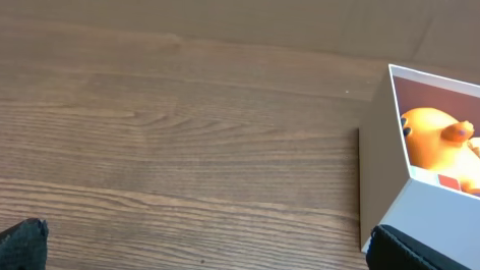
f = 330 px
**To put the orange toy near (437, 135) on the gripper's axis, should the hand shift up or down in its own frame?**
down

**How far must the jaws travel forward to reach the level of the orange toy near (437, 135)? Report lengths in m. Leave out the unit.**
0.214

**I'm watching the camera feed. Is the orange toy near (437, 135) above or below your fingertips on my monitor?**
above

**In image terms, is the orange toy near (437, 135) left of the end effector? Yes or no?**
no

